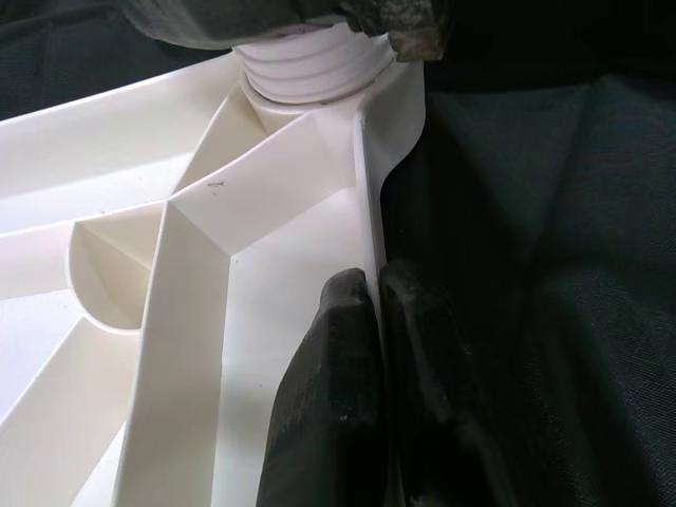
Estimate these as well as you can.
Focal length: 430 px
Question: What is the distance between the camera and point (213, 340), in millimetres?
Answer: 133 millimetres or so.

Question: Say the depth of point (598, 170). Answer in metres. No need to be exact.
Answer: Looks like 0.14 metres.

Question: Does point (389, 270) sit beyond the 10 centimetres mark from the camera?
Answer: no

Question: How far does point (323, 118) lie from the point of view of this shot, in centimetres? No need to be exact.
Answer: Close to 13 centimetres.

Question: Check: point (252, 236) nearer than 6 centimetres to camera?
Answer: no

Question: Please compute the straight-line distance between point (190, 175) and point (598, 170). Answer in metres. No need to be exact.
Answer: It's about 0.13 metres.

